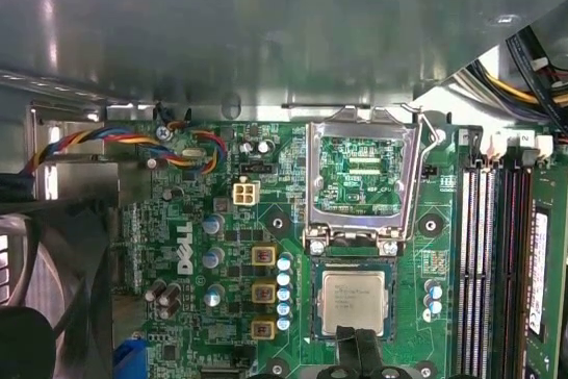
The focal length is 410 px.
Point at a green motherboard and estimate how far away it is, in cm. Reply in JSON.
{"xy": [213, 249], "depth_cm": 20.3}
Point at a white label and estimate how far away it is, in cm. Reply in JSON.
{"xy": [542, 219], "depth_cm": 18.1}
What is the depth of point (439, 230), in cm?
20.3
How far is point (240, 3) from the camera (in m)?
0.065
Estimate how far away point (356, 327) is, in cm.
20.2
